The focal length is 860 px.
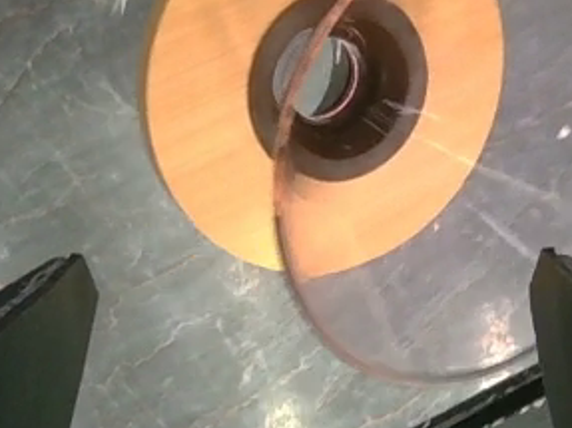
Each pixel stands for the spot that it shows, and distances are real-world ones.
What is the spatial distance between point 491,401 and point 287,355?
0.524 feet

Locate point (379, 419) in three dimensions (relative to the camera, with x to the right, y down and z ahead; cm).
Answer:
(5.5, 11.9, 51.0)

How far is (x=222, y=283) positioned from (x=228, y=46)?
0.696 ft

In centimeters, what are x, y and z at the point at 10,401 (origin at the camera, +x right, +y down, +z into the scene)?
(-3.4, 2.3, 11.0)

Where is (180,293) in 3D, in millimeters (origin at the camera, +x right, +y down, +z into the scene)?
(-51, 38, 426)

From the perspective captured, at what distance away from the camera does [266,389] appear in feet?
1.533

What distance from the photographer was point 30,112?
0.367 metres

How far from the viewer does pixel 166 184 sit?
246mm

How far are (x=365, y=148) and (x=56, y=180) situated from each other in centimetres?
16.8

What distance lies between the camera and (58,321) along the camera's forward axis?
0.429 ft

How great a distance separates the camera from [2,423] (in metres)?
0.107

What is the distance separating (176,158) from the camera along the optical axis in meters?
0.244

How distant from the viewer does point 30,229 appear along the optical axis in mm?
384

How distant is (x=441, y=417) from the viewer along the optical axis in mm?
533

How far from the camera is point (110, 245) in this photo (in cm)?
40.3
